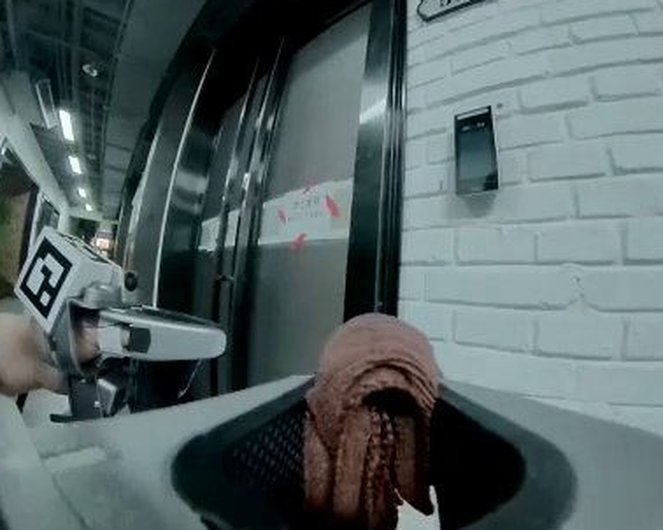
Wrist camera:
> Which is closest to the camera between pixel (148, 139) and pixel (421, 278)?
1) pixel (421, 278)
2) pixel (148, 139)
1
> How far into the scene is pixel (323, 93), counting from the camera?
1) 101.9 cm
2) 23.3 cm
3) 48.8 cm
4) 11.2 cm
1
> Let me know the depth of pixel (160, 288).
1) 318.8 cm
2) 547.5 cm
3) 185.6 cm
3
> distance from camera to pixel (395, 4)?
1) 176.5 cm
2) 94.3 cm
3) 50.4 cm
3
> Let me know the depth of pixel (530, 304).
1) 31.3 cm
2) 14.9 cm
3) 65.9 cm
1
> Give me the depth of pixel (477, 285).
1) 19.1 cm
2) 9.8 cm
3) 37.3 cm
3
